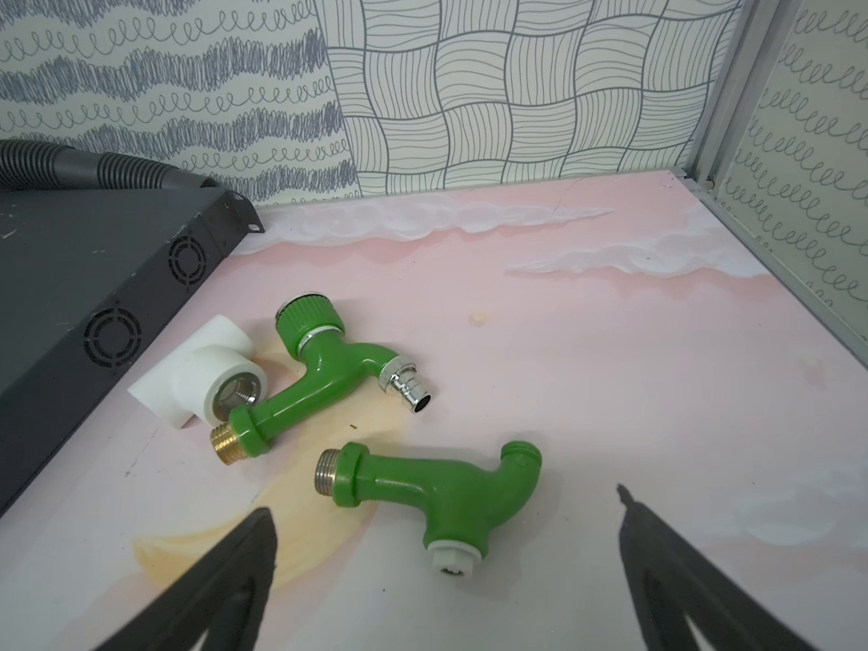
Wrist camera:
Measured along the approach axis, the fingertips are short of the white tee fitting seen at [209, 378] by 0.099 m.
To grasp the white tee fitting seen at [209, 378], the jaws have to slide left.
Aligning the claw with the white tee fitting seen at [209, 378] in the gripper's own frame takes 0.129 m to the left and 0.026 m down.
